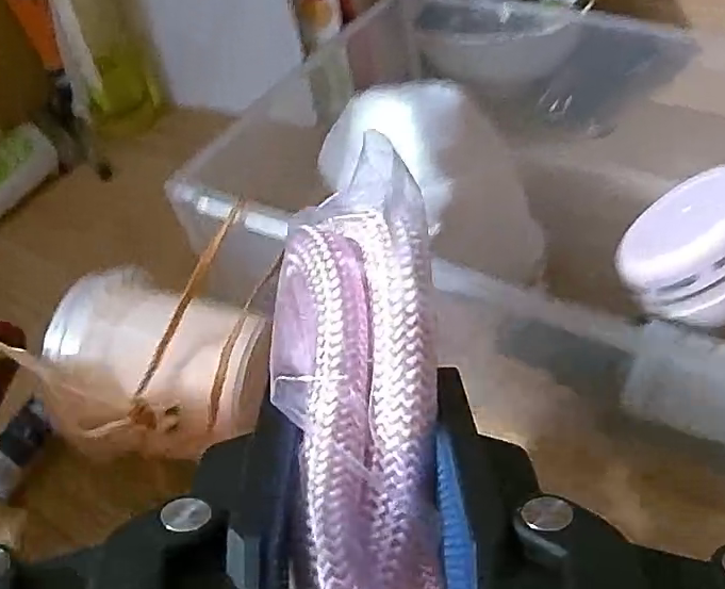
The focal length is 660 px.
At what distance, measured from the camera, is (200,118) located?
0.399 metres

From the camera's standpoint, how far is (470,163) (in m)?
0.201

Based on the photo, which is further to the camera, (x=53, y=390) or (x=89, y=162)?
(x=89, y=162)

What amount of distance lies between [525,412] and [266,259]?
0.099 m

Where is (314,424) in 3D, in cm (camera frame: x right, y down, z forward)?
(-0.7, 2.0, 9.8)

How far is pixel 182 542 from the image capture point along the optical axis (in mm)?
75

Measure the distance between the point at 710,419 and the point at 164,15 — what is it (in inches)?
14.18

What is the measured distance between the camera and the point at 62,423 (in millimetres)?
186

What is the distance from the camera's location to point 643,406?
0.549 feet

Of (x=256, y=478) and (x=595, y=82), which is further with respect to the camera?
(x=595, y=82)

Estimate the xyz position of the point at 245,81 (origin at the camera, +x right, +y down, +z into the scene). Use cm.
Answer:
(-6.9, -12.4, 36.9)

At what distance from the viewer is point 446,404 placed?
0.105 m

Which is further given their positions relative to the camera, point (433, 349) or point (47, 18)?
point (47, 18)

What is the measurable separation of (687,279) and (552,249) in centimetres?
8.8

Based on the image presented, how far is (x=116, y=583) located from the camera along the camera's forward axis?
2.65 inches

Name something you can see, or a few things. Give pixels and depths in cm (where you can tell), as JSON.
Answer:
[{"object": "clear plastic bag", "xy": [358, 479]}, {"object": "white roll", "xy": [432, 149], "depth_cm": 19.2}, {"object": "white jar", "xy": [145, 341], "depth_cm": 19.4}]

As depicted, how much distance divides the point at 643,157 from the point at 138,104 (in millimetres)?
306

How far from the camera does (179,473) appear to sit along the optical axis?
0.759ft
